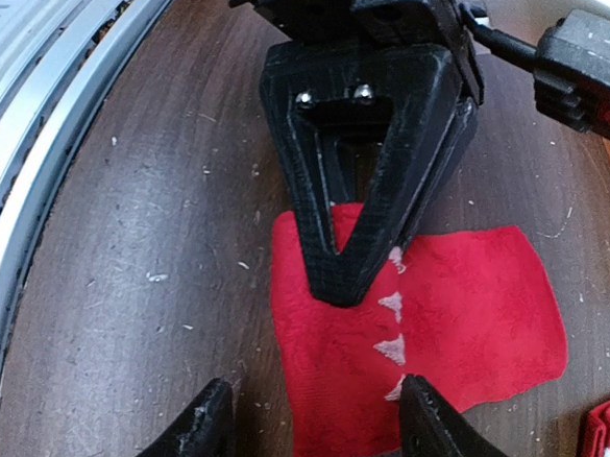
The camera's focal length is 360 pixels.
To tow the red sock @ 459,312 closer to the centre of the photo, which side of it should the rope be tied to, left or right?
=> left
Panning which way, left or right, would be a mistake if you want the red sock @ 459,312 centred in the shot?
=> left
